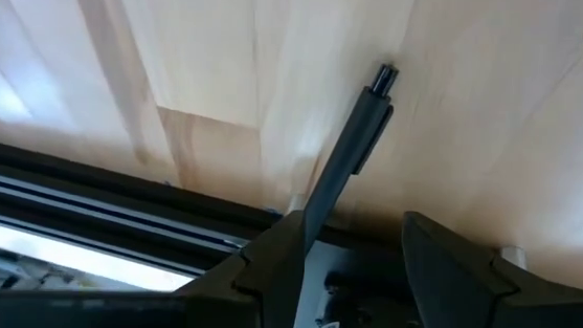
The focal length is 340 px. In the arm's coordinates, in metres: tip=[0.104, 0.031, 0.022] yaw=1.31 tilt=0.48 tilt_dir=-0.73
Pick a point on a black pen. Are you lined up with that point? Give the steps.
Black pen: at (353, 150)
Where the gripper would land: (369, 161)
Gap right in the picture ≈ -0.007 m
Gap up in the picture ≈ 0.006 m
Picture right, in the arm's axes = (cos(yaw), sin(yaw)) = (cos(1.31), sin(1.31)) = (0.258, 0.966)
Picture up, in the arm's axes = (-sin(yaw), cos(yaw)) = (-0.966, 0.258)
Move = gap right × picture right + gap up × picture up = -0.007 × (0.258, 0.966) + 0.006 × (-0.966, 0.258) = (-0.008, -0.005) m
New position = tip + move = (0.104, 0.031) + (-0.008, -0.005) = (0.096, 0.026) m
Distance to move = √((-0.008)² + (-0.005)²) = 0.009 m
Lined up (within 0.02 m)? 0.009 < 0.02, so yes
